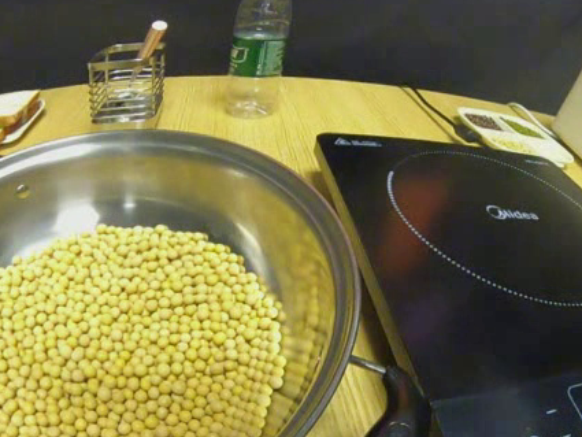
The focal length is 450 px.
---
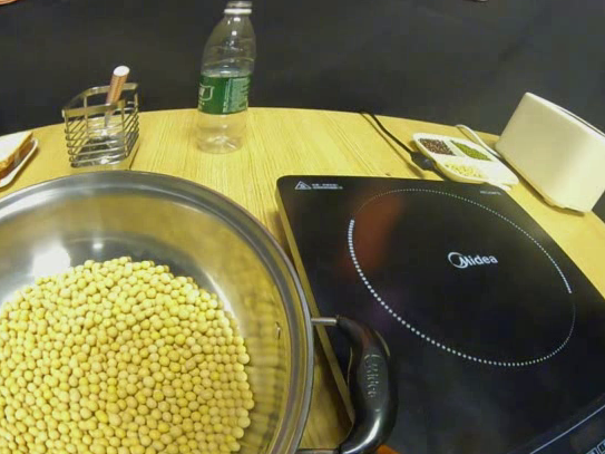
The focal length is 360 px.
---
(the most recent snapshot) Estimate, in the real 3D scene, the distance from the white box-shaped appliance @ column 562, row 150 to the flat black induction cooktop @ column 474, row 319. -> 16.8 inches
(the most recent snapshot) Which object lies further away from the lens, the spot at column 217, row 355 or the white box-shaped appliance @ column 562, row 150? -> the white box-shaped appliance @ column 562, row 150
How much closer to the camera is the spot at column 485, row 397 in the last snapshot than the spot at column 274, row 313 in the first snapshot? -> 3.1 inches
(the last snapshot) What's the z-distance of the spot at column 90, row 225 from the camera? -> 9.5 inches
